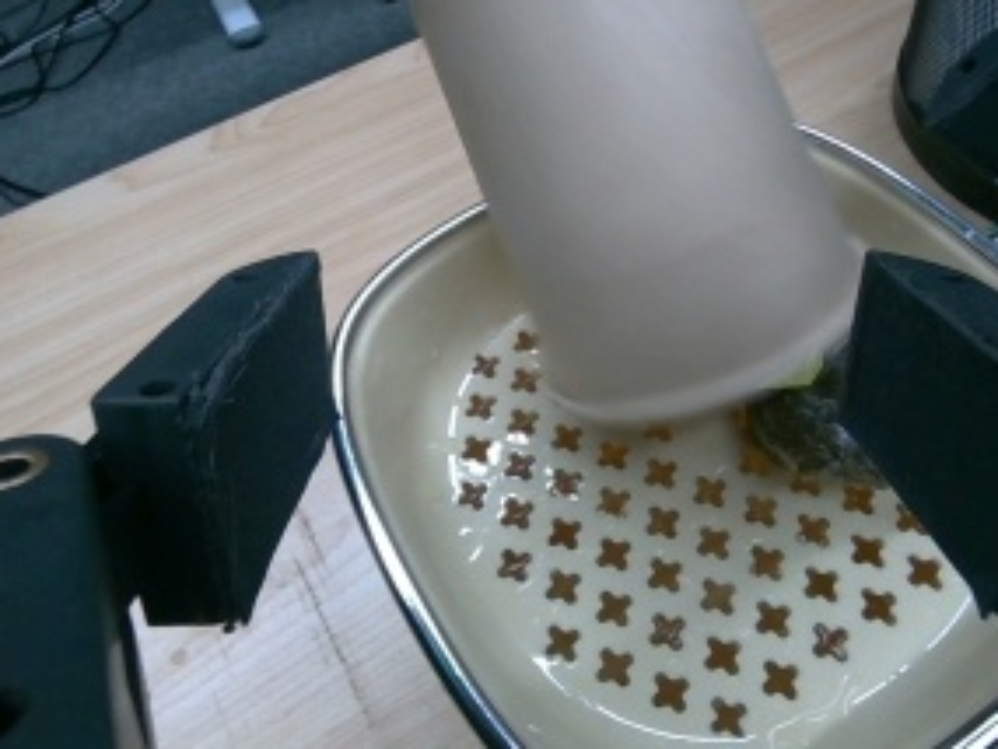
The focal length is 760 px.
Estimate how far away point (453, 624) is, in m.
0.136
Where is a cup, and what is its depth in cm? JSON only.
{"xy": [681, 250], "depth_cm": 13.0}
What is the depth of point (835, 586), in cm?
15.3
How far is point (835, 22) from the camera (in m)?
0.429
